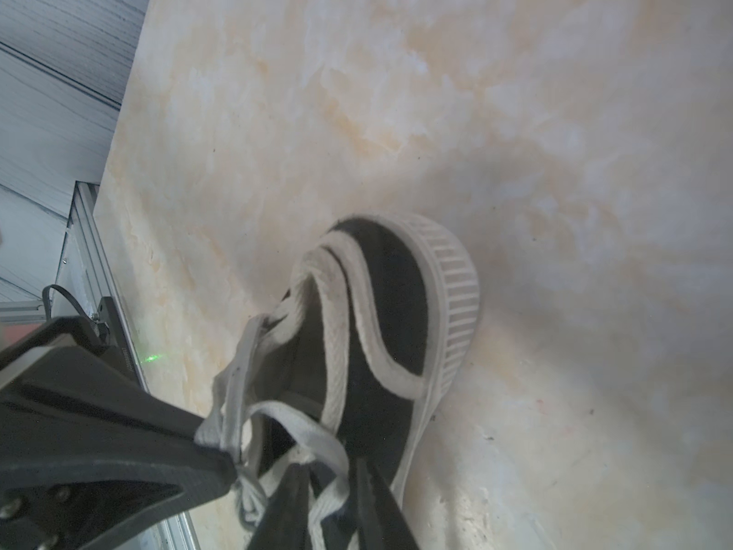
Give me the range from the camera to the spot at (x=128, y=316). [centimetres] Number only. 35.4
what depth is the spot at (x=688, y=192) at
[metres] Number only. 0.114
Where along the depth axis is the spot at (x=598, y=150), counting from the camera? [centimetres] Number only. 12.6
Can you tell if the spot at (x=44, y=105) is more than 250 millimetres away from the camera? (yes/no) yes
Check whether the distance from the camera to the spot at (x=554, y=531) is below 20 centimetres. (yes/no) yes
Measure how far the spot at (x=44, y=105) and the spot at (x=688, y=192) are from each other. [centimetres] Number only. 61.0
